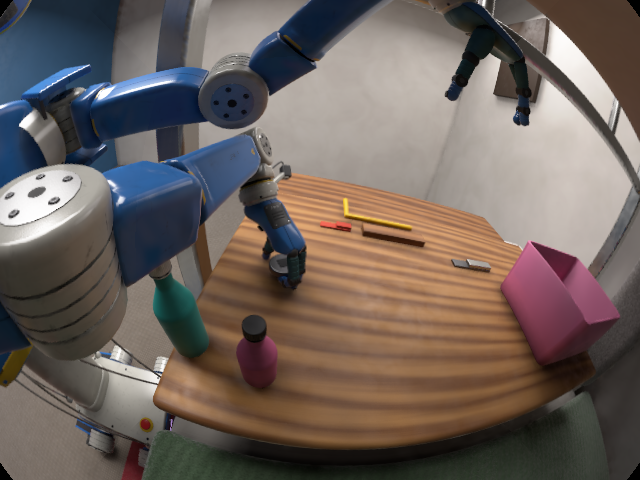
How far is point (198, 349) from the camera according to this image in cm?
26.7

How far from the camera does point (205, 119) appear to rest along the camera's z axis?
27.5cm

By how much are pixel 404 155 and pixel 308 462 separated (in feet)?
8.66

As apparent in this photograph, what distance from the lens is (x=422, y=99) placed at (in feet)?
6.48

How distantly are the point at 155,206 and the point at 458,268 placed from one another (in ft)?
2.14

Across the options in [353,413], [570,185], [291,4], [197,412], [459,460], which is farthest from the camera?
[291,4]

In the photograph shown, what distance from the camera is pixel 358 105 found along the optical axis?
6.872 ft

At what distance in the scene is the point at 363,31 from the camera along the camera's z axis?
162.0 centimetres

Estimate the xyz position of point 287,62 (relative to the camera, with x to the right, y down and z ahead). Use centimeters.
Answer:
(-4.0, -21.8, 22.9)

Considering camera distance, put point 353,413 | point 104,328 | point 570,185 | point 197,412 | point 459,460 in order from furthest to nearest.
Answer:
point 570,185 > point 459,460 > point 353,413 > point 197,412 > point 104,328

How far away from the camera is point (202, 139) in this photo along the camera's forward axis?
2.36m

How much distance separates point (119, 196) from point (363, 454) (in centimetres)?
56.8

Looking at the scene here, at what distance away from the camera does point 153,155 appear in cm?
246.0

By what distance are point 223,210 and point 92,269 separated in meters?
2.02

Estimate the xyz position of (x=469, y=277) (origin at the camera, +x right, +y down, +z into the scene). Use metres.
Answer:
(0.397, 0.100, 0.532)

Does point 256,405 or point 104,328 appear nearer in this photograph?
point 104,328

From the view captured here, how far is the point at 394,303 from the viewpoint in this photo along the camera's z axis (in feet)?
1.40

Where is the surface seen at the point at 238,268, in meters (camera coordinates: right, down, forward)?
(-0.158, 0.055, 0.434)

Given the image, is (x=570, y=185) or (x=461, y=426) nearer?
(x=461, y=426)

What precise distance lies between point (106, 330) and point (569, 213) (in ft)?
5.24

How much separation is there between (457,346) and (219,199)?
1.473ft

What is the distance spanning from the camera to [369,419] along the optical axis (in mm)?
245
